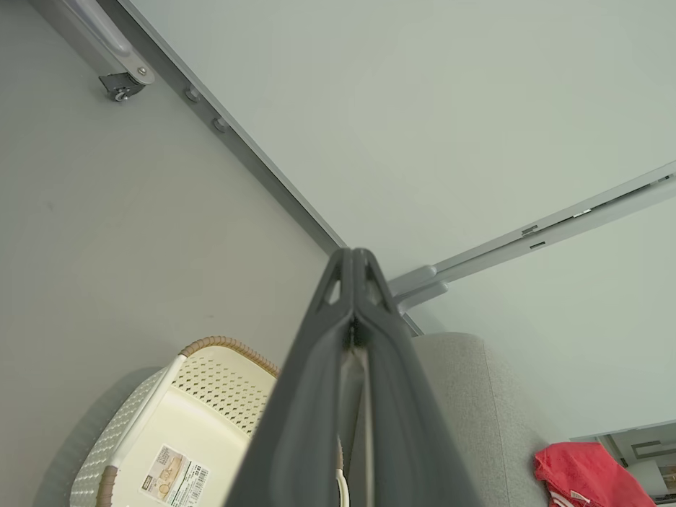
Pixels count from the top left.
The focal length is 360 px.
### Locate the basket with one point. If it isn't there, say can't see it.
(196, 381)

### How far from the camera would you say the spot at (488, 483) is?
approx. 0.51 m

